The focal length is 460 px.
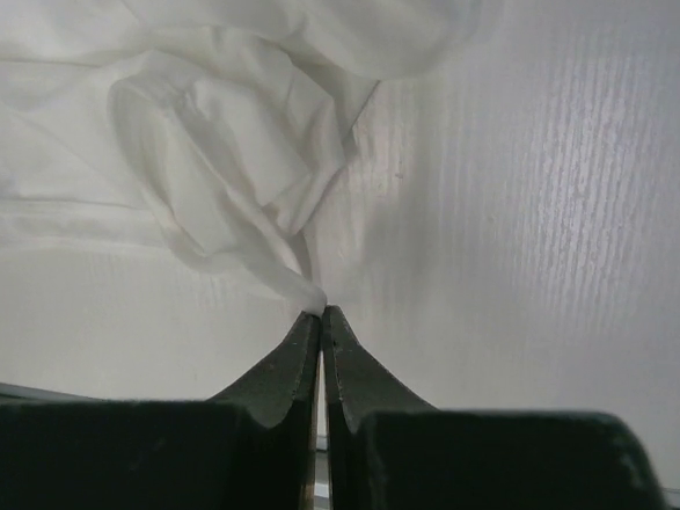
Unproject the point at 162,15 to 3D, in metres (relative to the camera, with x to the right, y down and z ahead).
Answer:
(-0.055, -0.074, 0.138)

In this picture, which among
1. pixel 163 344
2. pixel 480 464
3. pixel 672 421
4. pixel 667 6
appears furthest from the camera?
pixel 163 344

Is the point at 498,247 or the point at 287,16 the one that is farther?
the point at 498,247

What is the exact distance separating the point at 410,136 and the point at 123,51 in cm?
11.1

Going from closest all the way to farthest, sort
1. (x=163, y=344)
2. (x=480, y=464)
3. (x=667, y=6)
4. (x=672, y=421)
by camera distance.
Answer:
(x=480, y=464)
(x=667, y=6)
(x=672, y=421)
(x=163, y=344)

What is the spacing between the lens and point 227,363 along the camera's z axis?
228mm

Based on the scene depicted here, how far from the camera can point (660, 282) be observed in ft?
0.536

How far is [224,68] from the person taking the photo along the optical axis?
0.150 meters

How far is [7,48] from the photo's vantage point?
183 millimetres

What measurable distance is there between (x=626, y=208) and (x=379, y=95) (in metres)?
0.096

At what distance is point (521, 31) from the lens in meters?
0.149

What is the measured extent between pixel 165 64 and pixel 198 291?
106 mm

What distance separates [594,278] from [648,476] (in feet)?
0.510

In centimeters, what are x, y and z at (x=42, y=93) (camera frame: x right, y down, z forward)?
(-12.0, -6.5, 17.9)

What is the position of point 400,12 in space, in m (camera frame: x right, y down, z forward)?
(0.018, -0.073, 0.135)

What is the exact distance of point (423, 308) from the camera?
0.191 m

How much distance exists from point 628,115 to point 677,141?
18mm

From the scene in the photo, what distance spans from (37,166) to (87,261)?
51 millimetres

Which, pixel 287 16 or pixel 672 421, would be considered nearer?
pixel 287 16

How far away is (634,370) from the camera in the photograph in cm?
17.7

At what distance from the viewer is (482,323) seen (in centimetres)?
18.6

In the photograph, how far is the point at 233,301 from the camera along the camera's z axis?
215 mm
